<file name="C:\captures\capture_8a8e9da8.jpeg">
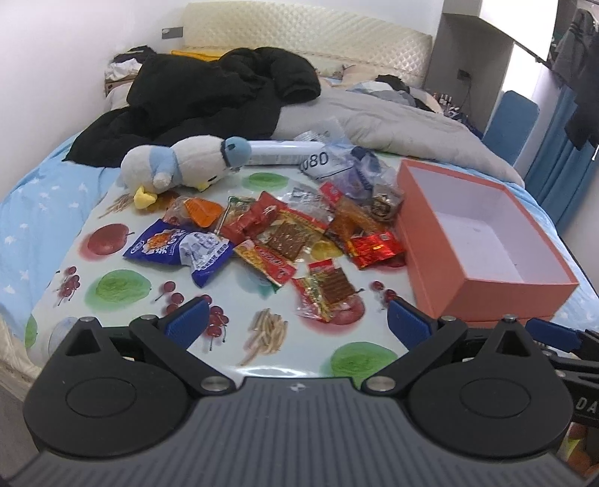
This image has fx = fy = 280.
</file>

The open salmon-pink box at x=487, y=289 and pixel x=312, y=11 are 199.0 centimeters apart.
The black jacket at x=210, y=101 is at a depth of 66.3 centimeters.
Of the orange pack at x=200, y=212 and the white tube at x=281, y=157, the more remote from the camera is the white tube.
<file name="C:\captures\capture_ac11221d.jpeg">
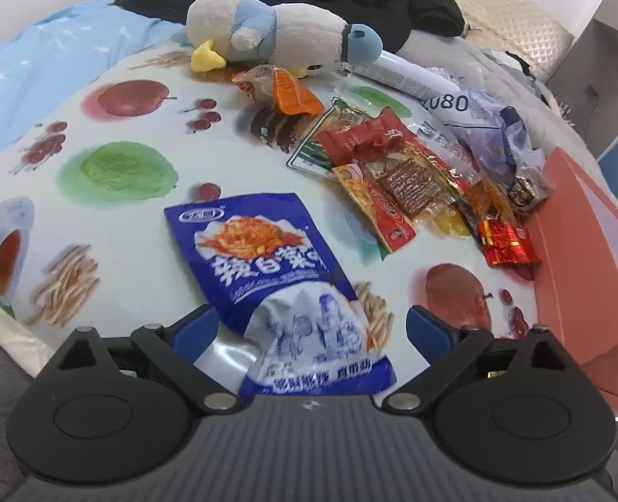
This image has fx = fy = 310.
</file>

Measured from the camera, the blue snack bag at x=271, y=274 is 18.3 centimeters away.
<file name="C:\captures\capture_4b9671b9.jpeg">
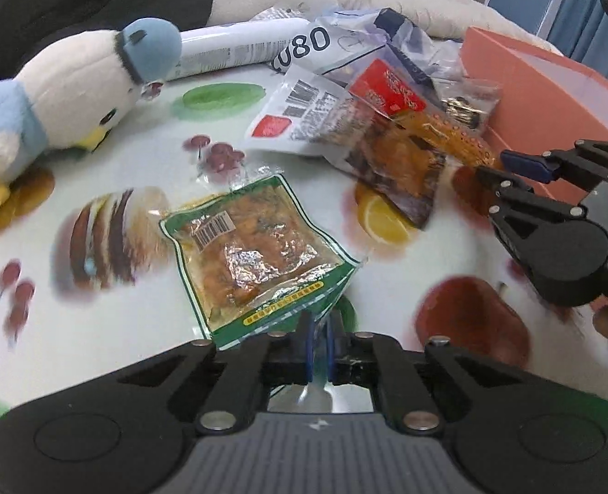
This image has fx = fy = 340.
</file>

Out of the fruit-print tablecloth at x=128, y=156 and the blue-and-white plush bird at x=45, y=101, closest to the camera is the blue-and-white plush bird.
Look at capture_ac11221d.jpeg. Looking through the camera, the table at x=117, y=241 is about 18.6 centimeters away.
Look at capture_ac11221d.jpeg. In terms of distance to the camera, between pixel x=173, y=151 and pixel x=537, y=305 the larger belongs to pixel x=537, y=305.
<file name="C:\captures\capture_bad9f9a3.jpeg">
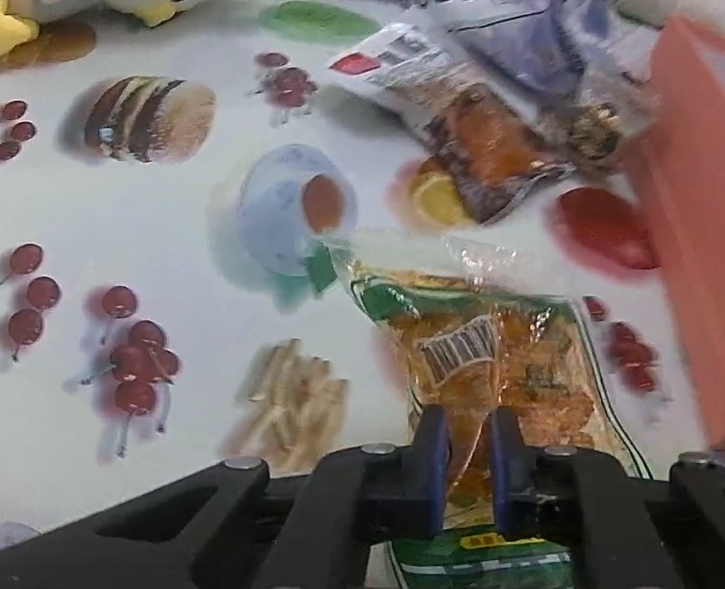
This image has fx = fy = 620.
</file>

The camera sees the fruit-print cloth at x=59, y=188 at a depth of 32.0 centimeters.
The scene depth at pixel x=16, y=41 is 36.3 centimeters.
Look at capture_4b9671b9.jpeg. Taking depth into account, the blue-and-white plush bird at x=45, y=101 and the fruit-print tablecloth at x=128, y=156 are 9.7 centimeters apart.
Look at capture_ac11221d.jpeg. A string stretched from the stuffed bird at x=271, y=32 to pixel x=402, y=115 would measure 23.4 centimeters.
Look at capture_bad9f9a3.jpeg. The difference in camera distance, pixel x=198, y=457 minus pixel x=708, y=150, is -10.9 centimeters.
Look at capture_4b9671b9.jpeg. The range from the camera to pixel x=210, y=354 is 9.1 centimeters.
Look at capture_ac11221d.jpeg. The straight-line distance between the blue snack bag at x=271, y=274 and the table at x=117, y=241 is 11.1 centimeters.
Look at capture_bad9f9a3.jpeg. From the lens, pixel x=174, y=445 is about 24.2 centimeters away.
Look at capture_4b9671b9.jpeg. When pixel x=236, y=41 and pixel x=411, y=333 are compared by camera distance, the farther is pixel x=236, y=41.
